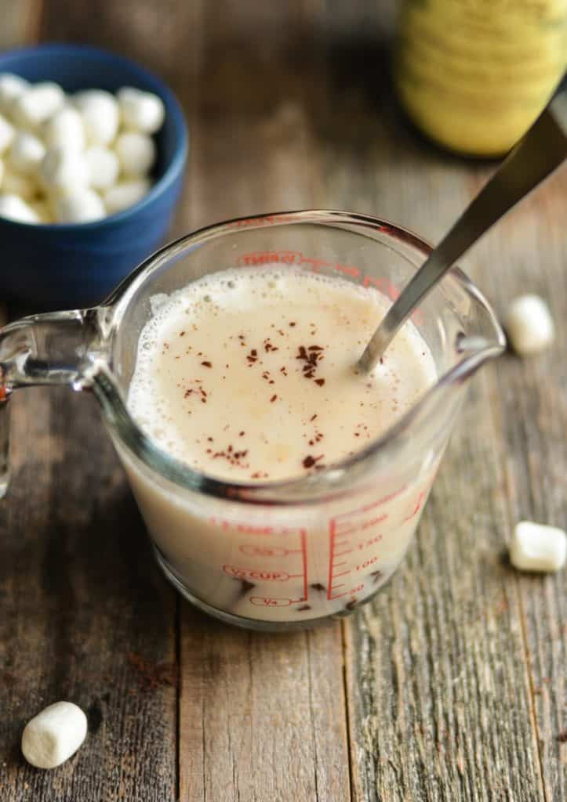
Which is the far one, pixel (417, 45) or the mini marshmallow seen at (54, 735)? Answer in a sentence. -> Of pixel (417, 45) and the mini marshmallow seen at (54, 735), the one farther from the camera is pixel (417, 45).
Find the distance between pixel (331, 670) and the camera. No need to be exact. Answer in a sentence. -> From the viewpoint of this photo, pixel (331, 670) is 0.41 m away.
Find the distance between pixel (144, 88) and the camera. No need to be exact. Answer in a sentence. -> From the viewpoint of this photo, pixel (144, 88) is 0.49 m away.
What distance is pixel (52, 72) from the camera at? No need to be exact. Answer in a sentence. -> In camera coordinates, pixel (52, 72) has a depth of 0.50 m.
Determine the distance from the mini marshmallow seen at (54, 735) to pixel (417, 45). No need to be exact. Answer in a sentence. -> The real-world distance between the mini marshmallow seen at (54, 735) and pixel (417, 45) is approximately 0.26 m.
